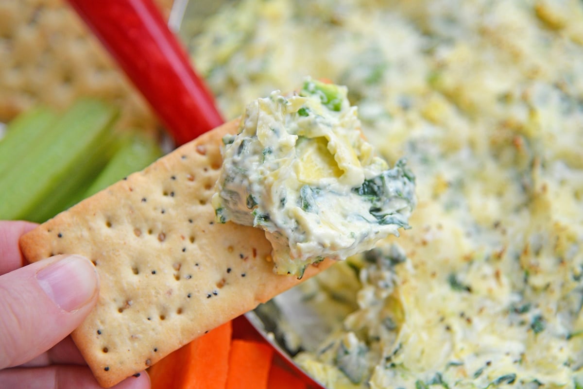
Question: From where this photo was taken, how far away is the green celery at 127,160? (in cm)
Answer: 19.8

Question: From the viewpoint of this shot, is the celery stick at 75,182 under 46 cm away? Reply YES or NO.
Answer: YES.

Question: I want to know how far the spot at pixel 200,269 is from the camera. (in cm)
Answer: 16.0

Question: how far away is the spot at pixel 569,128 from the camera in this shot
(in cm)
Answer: 18.7

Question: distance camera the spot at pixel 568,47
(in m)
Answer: 0.197

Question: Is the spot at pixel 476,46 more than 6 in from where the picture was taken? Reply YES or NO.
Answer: YES.

